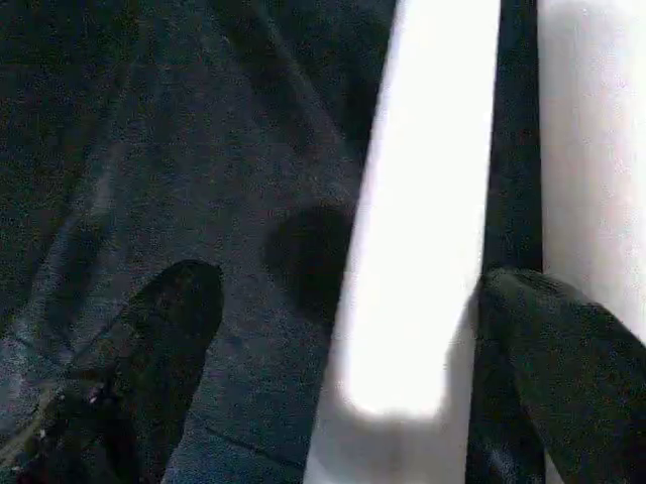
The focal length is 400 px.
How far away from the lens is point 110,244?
0.462 feet

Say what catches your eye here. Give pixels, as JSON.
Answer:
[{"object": "loose leg", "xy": [424, 222]}]

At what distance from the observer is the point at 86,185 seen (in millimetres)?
145

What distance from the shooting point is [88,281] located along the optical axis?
139mm

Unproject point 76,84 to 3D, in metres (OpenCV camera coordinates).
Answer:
(-0.095, -0.062, 0.151)

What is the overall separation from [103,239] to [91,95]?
5.7 cm

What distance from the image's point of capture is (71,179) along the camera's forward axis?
0.145 meters

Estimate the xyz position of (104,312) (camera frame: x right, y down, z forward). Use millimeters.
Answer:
(-76, 23, 137)

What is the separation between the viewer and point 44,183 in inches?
5.69

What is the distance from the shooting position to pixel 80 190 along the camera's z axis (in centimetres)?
14.4

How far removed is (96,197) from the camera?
0.144m

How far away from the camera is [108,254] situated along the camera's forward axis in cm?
14.0
